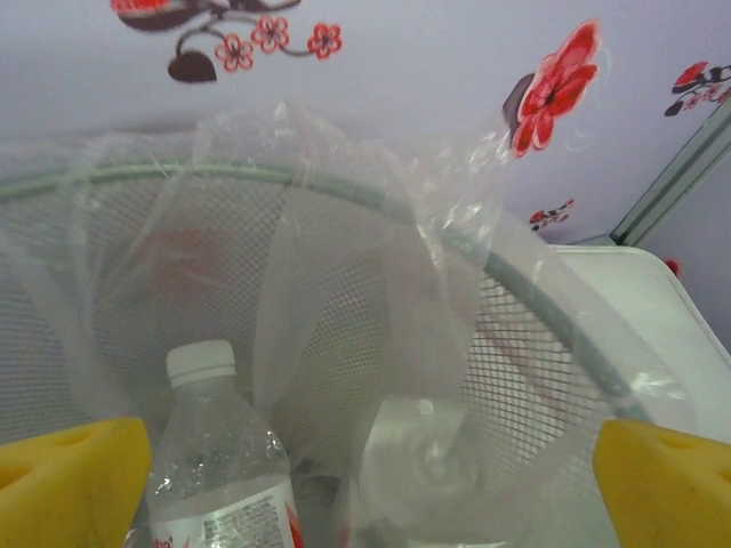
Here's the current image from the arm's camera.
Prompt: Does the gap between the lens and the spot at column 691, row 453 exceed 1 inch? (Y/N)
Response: Y

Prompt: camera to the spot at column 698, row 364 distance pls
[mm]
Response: about 387 millimeters

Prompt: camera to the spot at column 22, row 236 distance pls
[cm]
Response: about 13.7 centimeters

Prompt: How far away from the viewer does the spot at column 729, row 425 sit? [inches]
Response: about 13.9 inches

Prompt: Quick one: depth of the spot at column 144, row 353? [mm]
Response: about 204 millimeters

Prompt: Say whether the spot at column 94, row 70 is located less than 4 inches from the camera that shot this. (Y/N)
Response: N

